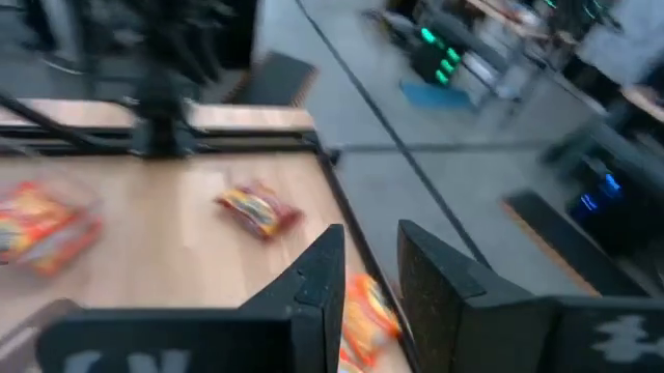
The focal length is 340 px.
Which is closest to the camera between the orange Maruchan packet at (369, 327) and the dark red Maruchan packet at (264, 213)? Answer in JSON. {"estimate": "orange Maruchan packet"}
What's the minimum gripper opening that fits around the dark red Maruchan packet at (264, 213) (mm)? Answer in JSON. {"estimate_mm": 140}
